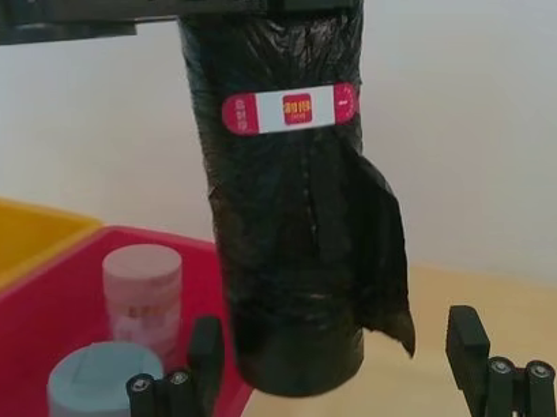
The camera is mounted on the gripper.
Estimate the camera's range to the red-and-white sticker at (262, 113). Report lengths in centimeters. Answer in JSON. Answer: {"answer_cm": 13.1}
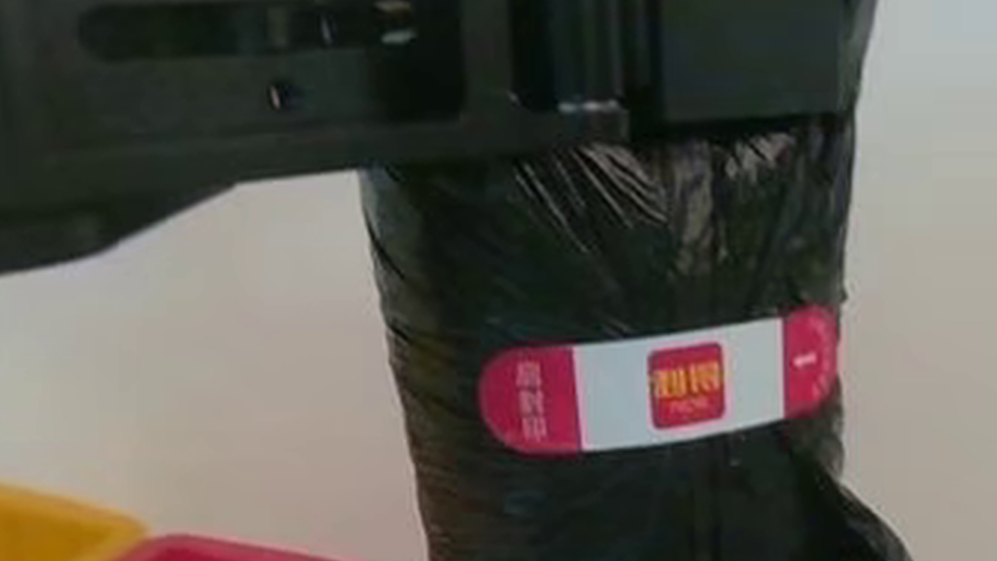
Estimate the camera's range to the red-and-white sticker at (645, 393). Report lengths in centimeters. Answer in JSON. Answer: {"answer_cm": 10.2}
